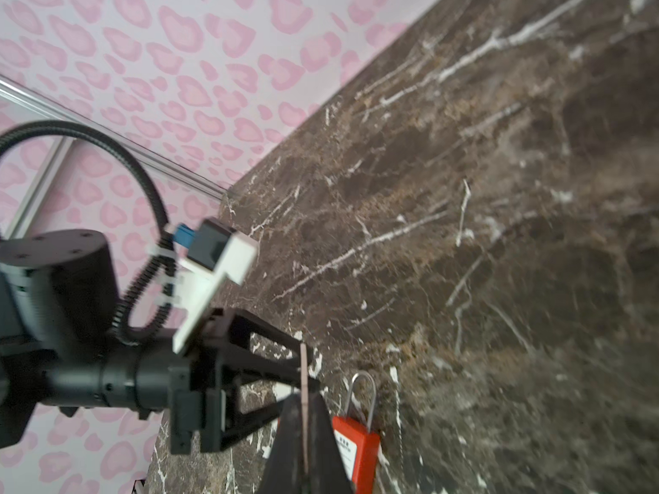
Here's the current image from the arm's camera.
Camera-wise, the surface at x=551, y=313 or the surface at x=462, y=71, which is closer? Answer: surface at x=551, y=313
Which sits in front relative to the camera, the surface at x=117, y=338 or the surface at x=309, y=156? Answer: surface at x=117, y=338
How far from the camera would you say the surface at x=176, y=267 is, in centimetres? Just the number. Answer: 20.6
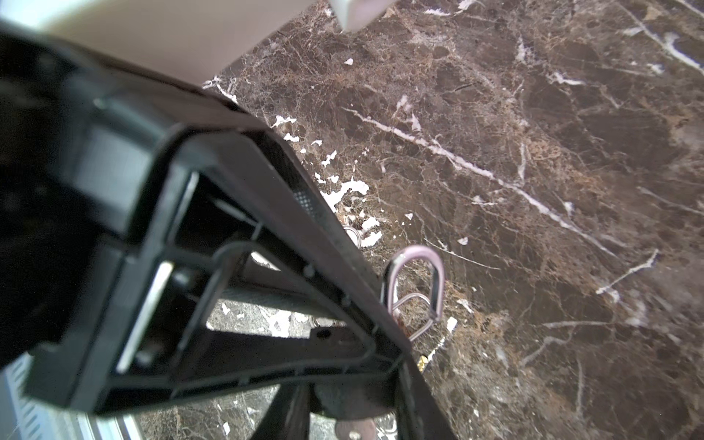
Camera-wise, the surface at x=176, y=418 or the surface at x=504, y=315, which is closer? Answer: surface at x=504, y=315
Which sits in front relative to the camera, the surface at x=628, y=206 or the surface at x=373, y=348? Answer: surface at x=373, y=348
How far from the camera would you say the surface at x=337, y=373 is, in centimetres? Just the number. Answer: 7.6
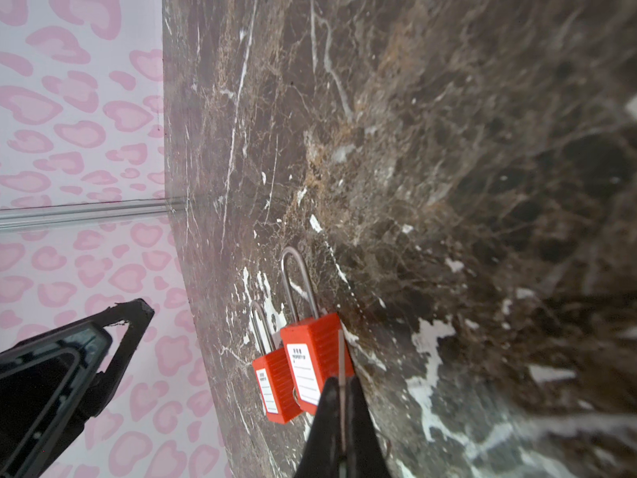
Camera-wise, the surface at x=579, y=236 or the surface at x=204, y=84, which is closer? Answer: surface at x=579, y=236
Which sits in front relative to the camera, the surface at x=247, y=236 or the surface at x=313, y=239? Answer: surface at x=313, y=239
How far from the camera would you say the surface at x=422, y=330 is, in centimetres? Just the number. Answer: 9.9
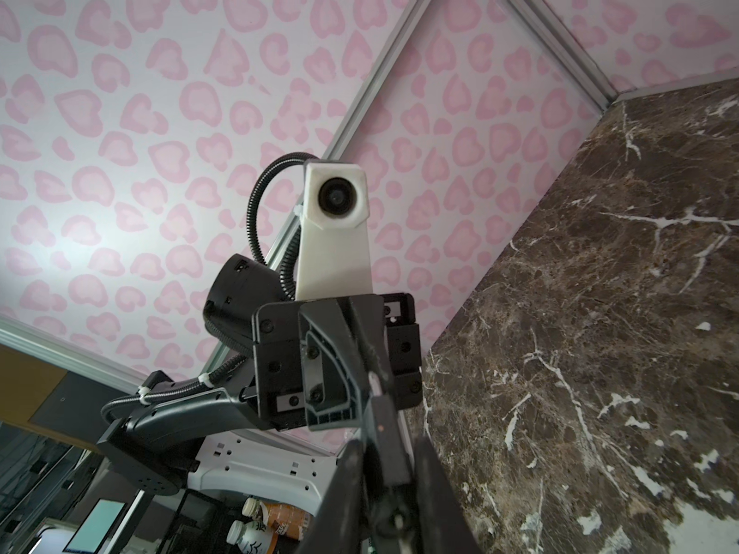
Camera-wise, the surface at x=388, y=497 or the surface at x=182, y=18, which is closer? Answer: surface at x=388, y=497
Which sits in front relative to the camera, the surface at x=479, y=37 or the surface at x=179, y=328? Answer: surface at x=479, y=37
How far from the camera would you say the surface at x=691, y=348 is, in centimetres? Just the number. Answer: 28.6
